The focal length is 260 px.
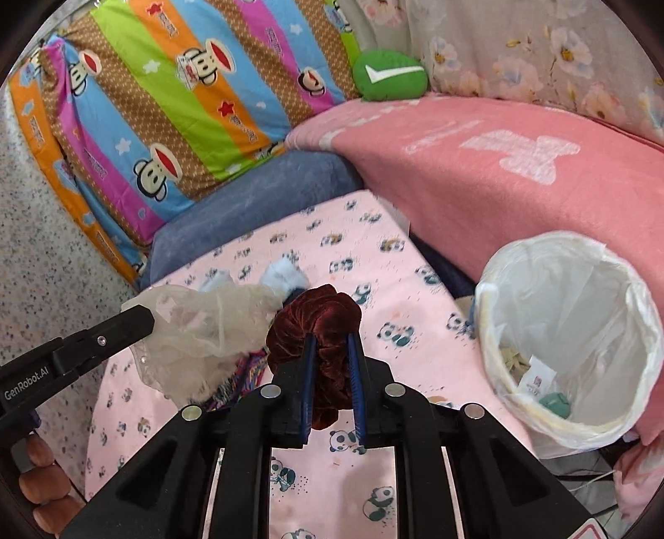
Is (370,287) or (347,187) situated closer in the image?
(370,287)

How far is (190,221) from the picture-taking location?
2.577 feet

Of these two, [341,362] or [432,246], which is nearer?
[341,362]

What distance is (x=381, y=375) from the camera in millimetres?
89

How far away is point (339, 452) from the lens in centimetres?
18.4

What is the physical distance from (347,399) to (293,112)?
1.137 meters

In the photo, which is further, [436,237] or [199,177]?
[199,177]

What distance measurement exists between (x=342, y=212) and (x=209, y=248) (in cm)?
40.4

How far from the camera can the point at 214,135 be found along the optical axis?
2.714ft

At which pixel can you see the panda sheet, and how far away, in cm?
(373, 256), 35.2 cm

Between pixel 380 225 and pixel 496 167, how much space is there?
22.7cm

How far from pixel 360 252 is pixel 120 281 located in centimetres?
87.6

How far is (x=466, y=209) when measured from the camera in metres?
0.419

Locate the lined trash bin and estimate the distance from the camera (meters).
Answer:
(490,289), 0.229 meters

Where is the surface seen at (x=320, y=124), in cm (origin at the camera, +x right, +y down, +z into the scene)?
(-4.6, -58.2, 92.6)

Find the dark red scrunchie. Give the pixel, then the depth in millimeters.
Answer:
(314, 323), 126 millimeters

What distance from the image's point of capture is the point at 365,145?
2.053ft

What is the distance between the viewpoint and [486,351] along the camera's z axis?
0.620 feet

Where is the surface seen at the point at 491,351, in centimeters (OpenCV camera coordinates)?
(13.8, 7.0, 18.6)

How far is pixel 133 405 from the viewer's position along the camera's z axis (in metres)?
0.286
